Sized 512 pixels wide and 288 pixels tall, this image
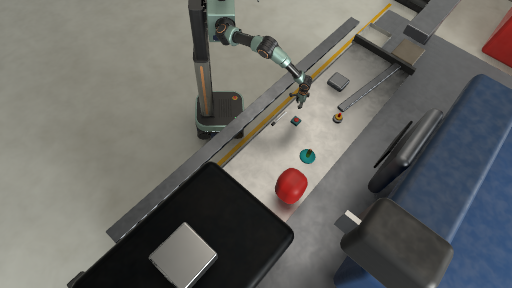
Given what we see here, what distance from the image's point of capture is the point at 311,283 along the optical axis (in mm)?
1660

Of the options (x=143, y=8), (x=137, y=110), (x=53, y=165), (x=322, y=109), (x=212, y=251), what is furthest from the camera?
(x=143, y=8)

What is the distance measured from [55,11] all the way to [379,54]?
3.793 m

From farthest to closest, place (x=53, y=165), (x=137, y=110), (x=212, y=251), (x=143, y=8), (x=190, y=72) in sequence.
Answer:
1. (x=143, y=8)
2. (x=190, y=72)
3. (x=137, y=110)
4. (x=53, y=165)
5. (x=212, y=251)

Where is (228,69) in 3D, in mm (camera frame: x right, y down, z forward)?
(-312, -844, 3494)

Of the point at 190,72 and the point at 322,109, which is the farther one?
the point at 190,72

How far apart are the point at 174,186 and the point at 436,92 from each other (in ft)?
6.817

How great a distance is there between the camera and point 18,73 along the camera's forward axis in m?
3.276

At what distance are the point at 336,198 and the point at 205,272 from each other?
953 mm

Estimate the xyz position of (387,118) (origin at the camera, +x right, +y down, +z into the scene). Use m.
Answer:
(0.954, -0.185, 2.237)

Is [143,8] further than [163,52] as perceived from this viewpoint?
Yes

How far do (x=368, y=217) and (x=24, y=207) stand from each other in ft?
9.196

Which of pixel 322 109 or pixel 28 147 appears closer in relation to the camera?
pixel 322 109

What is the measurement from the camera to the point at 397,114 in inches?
89.02

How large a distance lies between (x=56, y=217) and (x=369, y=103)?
2670 millimetres

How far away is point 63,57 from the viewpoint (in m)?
3.424

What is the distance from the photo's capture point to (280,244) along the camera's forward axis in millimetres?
1393

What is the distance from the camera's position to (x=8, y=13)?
370.5cm

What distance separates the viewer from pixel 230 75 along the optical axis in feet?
11.326

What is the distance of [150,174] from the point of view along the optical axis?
2.811m

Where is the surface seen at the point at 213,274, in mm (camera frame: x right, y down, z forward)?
(-181, 554, 1309)

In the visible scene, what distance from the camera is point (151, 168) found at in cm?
284.1

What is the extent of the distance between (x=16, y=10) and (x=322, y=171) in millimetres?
4181
